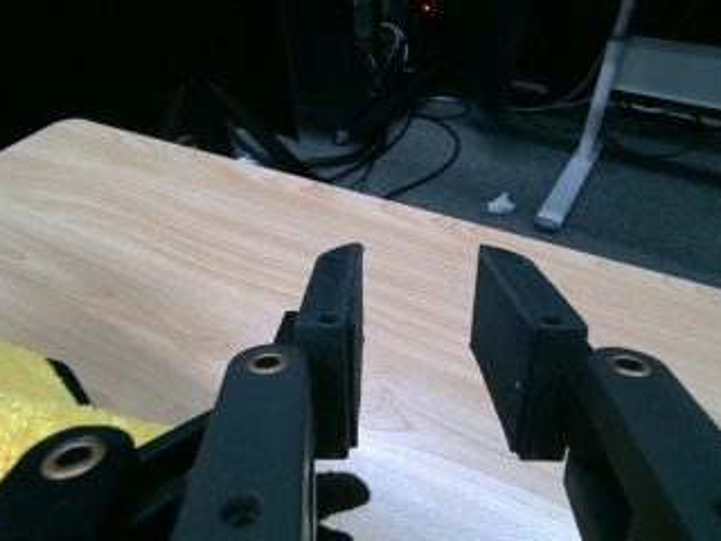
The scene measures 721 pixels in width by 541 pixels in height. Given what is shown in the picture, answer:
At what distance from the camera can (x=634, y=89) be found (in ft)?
4.29

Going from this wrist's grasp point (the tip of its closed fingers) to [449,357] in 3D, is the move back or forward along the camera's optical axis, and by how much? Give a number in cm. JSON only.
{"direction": "forward", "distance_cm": 17.7}

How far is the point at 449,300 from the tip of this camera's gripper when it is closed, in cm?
21.4

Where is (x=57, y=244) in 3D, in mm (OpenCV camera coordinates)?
(-241, -21, 396)

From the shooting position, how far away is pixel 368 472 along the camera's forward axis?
24.5cm

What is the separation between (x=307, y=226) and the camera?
38.7 cm

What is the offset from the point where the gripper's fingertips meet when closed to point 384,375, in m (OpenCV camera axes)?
(0.001, 0.052, 0.172)

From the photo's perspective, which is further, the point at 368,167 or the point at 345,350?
the point at 368,167

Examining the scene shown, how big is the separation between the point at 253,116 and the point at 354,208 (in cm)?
120.3

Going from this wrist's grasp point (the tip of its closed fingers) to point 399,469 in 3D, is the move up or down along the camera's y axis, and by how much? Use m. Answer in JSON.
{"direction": "down", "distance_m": 0.092}

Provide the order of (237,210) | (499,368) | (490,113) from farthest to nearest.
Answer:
(490,113) > (237,210) > (499,368)

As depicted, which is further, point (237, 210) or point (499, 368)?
point (237, 210)

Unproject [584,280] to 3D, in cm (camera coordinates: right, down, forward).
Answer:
(15.1, 0.7, 32.2)

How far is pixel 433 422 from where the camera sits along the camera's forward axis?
0.855 feet

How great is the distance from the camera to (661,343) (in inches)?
11.09

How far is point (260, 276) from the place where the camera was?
35.2 centimetres

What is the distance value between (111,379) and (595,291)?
0.31m

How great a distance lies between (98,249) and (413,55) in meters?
1.61

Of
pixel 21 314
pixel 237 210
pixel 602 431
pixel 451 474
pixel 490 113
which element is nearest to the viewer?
pixel 602 431

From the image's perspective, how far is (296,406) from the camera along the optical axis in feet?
0.20

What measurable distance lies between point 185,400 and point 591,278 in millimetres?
269

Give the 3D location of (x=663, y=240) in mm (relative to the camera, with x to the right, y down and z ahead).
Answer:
(788, -79, 1234)

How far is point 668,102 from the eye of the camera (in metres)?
1.62

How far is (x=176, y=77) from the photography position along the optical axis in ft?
4.62

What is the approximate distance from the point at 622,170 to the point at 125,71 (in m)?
1.44

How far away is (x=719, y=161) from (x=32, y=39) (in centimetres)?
185.6
